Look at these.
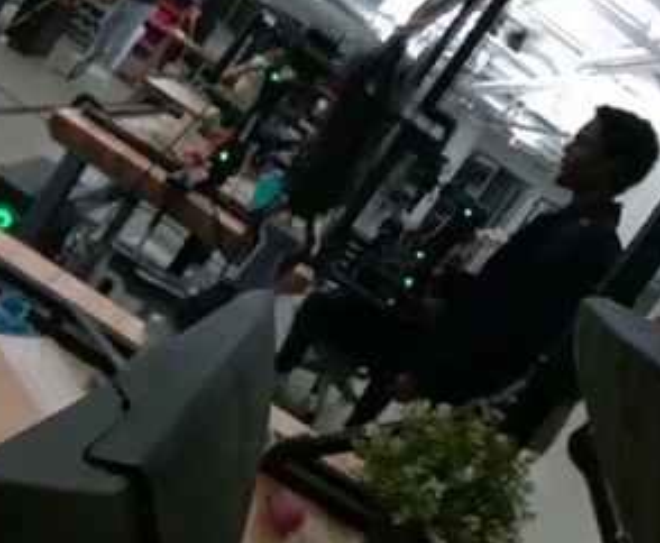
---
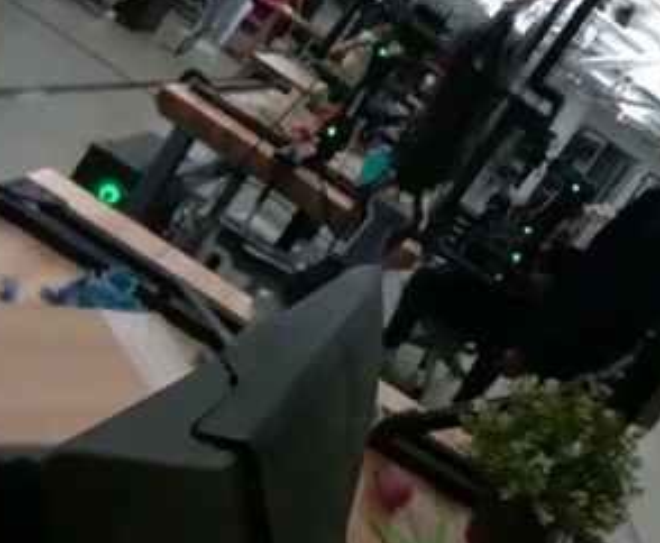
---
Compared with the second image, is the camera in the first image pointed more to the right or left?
right

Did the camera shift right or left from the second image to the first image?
right

